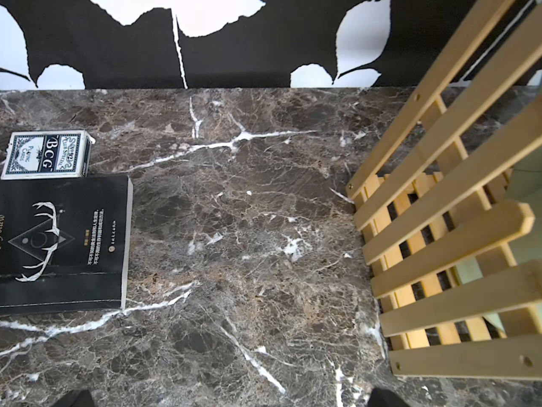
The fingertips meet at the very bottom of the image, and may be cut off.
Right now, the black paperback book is 0.305 meters from the gripper tips.
